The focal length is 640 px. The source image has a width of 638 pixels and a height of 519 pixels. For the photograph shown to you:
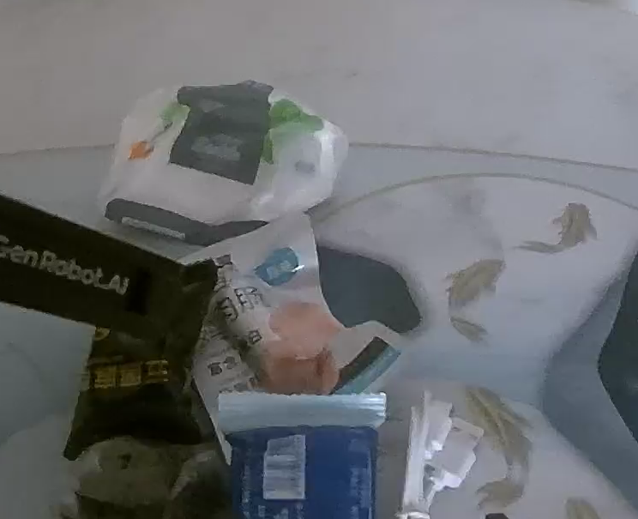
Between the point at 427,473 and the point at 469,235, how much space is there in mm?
127

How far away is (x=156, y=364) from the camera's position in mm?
206

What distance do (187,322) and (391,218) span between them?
0.391 feet

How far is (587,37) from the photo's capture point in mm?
476

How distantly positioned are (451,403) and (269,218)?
0.370ft

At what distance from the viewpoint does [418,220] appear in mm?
301

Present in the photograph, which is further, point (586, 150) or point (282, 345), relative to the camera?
point (586, 150)

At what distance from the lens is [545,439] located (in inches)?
8.23

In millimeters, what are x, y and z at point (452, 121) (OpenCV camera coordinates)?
(77, -84, 368)

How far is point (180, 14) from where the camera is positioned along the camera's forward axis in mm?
526

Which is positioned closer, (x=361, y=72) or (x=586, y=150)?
(x=586, y=150)

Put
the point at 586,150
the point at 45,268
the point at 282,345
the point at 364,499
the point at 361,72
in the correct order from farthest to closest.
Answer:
the point at 361,72, the point at 586,150, the point at 282,345, the point at 364,499, the point at 45,268

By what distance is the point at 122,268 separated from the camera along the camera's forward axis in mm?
133

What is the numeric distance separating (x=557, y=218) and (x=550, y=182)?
3.2cm

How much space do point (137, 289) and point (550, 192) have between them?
24.4cm

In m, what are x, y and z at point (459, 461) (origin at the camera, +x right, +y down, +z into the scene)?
(0.047, 0.068, 0.204)

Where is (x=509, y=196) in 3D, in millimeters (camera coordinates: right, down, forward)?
(95, -34, 313)

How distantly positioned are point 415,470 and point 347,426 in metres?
0.041

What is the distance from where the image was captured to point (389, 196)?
0.315 meters

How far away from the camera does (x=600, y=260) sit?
277 mm

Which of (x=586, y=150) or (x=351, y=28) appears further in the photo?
(x=351, y=28)

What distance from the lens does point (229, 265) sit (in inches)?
10.21

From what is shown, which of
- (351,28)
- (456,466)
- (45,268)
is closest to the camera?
(45,268)
